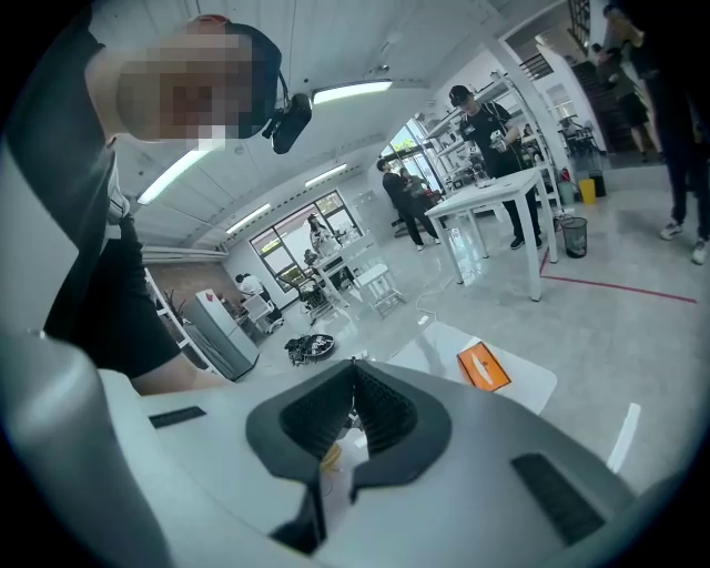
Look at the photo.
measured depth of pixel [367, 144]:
359 cm
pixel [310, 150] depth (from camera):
289 cm
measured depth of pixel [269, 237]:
451 cm
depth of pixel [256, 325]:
378 cm
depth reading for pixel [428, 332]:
66 cm
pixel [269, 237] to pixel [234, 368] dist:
358 cm
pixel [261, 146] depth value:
202 cm
